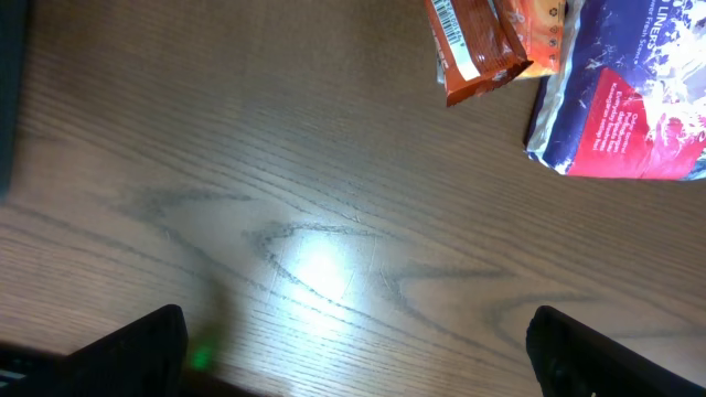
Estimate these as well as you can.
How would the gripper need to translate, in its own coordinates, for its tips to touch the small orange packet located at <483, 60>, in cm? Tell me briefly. Should be 7.3cm right, 5.4cm up and 14.4cm forward.
